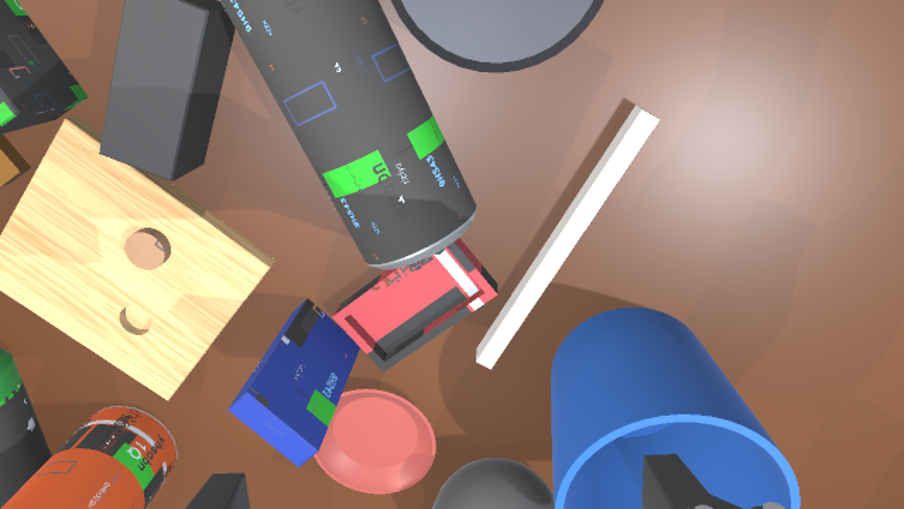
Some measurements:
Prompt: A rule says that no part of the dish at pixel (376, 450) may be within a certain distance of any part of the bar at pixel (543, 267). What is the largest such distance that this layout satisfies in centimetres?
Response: Approximately 4cm.

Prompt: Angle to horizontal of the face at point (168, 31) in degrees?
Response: Approximately 0 deg.

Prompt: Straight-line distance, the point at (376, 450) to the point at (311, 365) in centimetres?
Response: Approximately 9cm.

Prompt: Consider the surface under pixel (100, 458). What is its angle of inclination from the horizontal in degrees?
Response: Approximately 90 deg.

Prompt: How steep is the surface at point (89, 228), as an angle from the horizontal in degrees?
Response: Approximately 0 deg.

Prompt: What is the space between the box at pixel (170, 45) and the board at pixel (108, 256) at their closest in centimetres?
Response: Approximately 1cm.

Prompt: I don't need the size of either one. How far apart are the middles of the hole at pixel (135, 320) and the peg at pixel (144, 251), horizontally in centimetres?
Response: Approximately 4cm.

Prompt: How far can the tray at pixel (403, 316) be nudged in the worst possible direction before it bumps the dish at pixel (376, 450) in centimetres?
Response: Approximately 1cm.

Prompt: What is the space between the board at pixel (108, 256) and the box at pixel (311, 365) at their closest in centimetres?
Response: Approximately 2cm.

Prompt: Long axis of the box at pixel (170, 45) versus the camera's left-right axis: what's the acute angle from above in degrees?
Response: Approximately 69 deg.

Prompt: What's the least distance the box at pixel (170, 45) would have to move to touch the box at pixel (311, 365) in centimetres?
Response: Approximately 8cm.

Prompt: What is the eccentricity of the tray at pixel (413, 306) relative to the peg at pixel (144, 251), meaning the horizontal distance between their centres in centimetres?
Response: Approximately 13cm.

